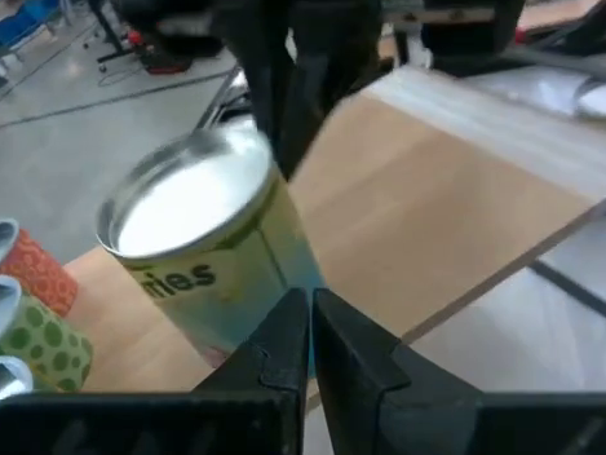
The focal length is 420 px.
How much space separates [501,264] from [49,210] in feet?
9.436

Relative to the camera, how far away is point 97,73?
13.383 feet

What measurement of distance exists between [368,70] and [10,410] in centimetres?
21.1

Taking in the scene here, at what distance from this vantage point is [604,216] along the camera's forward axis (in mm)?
373

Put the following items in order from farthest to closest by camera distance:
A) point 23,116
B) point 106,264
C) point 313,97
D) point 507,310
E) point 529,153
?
point 23,116 → point 507,310 → point 106,264 → point 529,153 → point 313,97

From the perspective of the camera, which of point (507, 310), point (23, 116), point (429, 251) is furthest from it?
point (23, 116)

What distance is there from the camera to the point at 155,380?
206mm

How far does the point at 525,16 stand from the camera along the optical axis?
0.634 metres

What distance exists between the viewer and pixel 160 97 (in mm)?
3176

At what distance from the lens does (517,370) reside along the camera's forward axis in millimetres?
306

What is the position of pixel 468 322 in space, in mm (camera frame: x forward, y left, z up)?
(342, -131, -76)

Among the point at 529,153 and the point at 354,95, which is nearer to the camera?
the point at 529,153

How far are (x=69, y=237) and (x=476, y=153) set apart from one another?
95.88 inches

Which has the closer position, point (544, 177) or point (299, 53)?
point (299, 53)

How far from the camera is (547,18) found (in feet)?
1.988

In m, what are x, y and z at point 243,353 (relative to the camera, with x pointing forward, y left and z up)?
(0.069, 0.010, -0.021)

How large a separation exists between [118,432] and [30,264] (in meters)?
0.253

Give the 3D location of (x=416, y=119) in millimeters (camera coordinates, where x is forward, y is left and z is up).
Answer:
(296, -78, 74)

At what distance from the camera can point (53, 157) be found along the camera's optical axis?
3036 millimetres

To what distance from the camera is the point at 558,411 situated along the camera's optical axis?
3.7 centimetres

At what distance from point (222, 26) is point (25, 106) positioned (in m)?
5.001

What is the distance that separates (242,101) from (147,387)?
23.10 inches

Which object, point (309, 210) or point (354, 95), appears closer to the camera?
point (309, 210)
